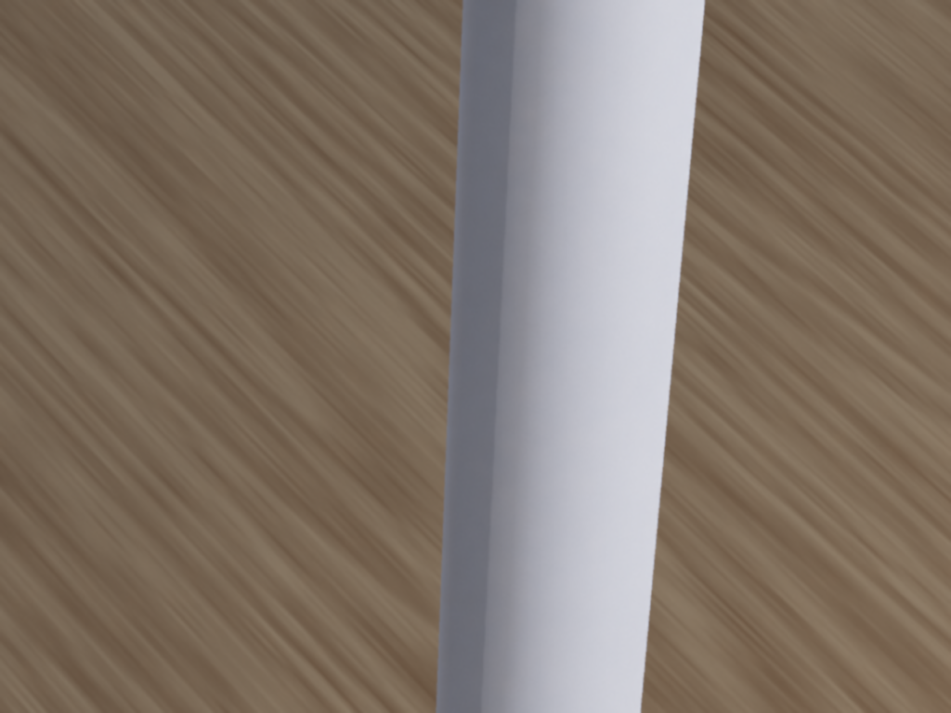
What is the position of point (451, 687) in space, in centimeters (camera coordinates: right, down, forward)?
(-0.5, 7.2, 87.5)

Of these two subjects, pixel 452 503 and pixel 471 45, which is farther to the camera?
pixel 452 503

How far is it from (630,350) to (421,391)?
628mm

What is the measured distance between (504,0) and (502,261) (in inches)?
2.47

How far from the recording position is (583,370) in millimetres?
795

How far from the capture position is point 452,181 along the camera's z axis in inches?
58.61

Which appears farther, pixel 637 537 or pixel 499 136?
pixel 637 537

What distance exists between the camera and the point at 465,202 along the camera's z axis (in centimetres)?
78.3

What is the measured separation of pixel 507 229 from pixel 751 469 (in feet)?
2.088

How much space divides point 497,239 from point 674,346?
663mm

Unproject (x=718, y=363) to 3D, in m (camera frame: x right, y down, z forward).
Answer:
(0.086, 0.002, 1.432)

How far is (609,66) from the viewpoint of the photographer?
2.432ft

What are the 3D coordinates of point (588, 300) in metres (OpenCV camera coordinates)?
(0.022, -0.011, 0.782)

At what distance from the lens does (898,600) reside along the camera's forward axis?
1.363 meters

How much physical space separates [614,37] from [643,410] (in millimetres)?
102

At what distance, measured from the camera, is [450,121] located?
1.509 meters

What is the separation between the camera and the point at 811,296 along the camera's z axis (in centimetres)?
145.3

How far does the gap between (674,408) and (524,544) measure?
0.592 meters

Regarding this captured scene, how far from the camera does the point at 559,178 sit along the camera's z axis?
2.492 ft

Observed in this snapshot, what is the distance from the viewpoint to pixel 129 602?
4.460 feet
